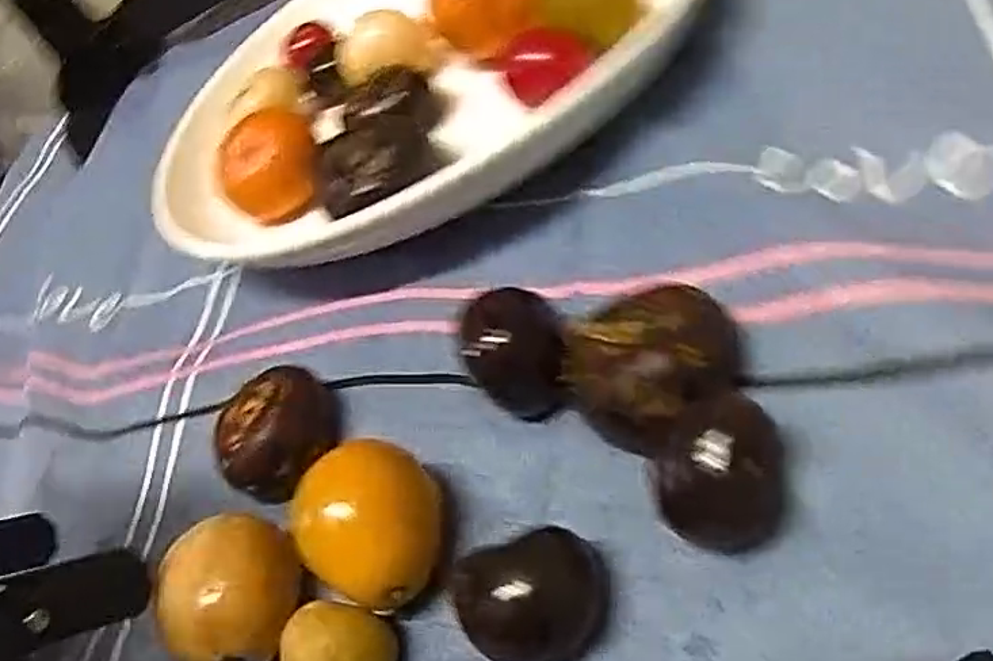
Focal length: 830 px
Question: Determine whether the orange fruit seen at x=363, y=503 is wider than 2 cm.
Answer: yep

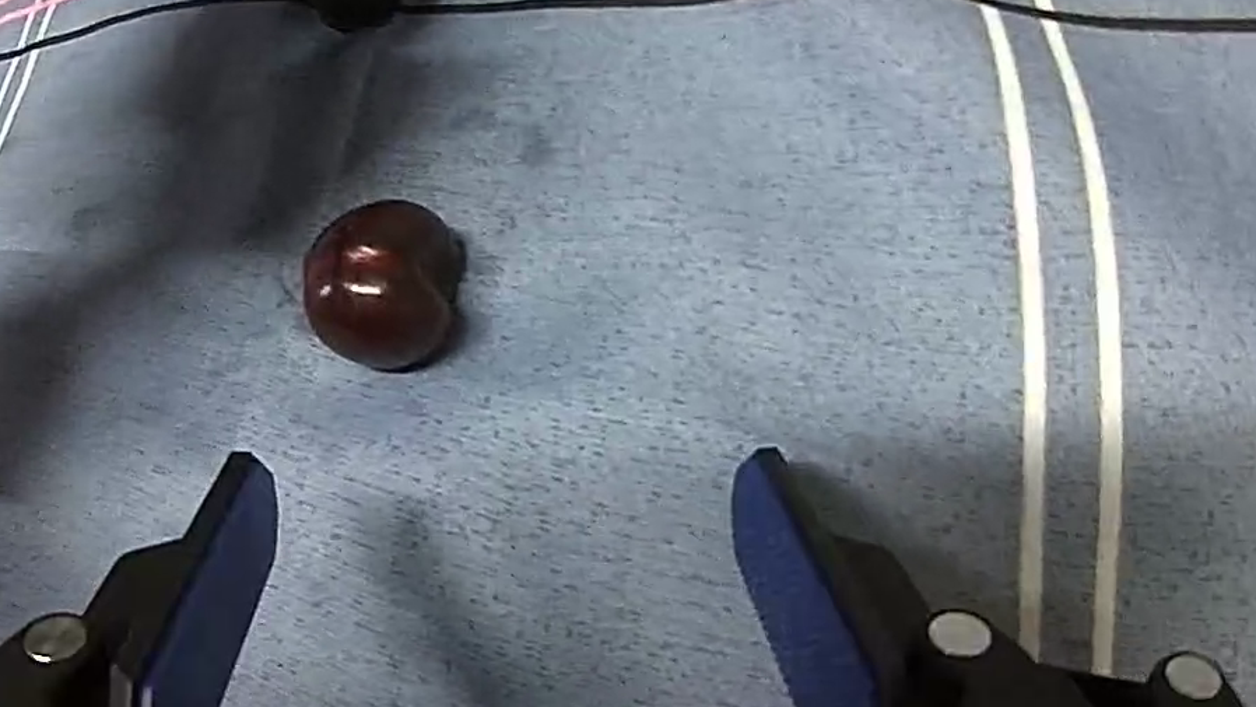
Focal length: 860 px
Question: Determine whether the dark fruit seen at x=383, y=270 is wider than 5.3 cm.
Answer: nope

